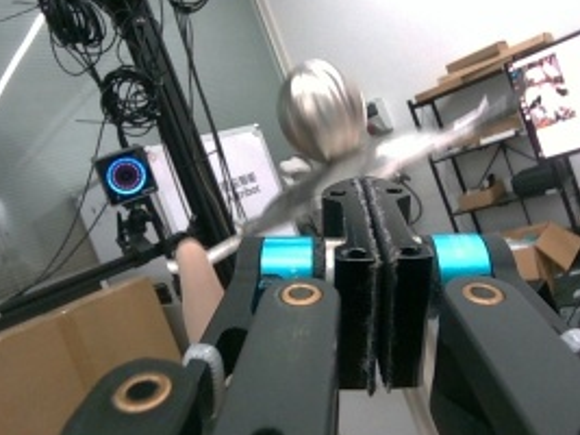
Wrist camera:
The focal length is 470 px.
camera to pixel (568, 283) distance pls Maybe 164.7 cm.
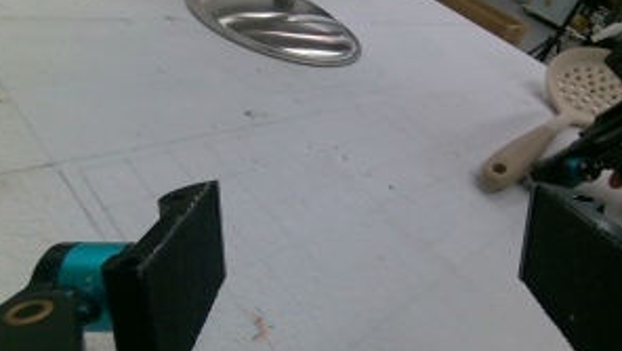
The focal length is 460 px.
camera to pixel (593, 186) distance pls Maybe 35.6 cm.
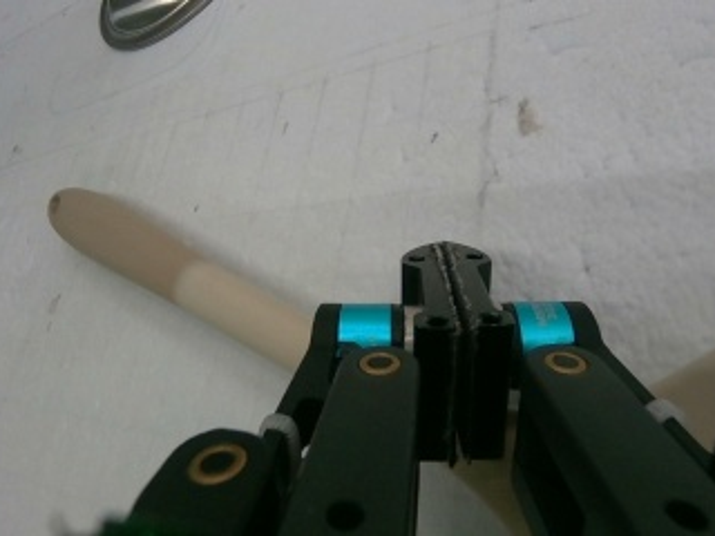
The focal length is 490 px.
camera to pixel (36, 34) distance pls Maybe 35.7 cm.
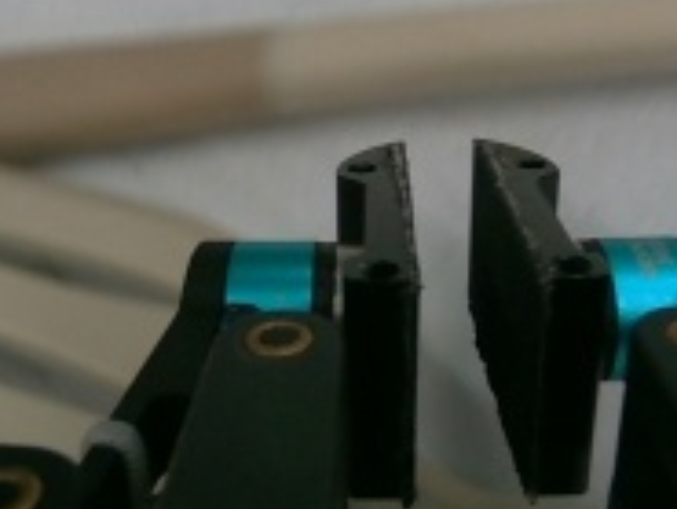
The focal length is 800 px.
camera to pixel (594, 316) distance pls Maybe 7.4 cm.
